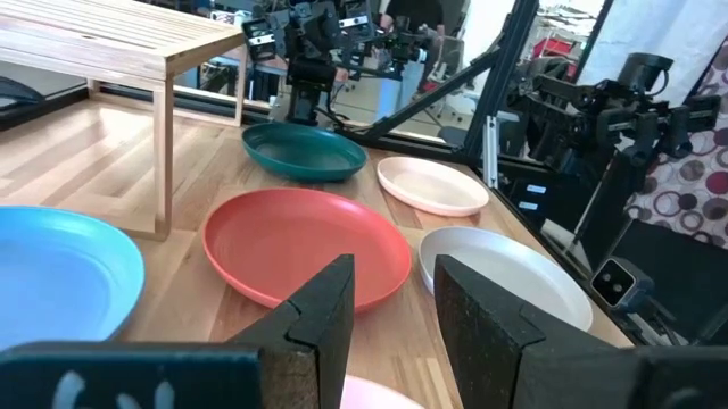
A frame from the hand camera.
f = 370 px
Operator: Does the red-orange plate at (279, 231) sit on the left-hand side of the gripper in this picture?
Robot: yes
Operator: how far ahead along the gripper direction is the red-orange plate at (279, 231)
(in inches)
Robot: 10.8in
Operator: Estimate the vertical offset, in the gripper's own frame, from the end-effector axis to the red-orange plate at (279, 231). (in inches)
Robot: 4.2in down
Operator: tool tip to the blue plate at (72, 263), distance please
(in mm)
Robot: 298mm
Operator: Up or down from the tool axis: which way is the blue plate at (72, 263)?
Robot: down
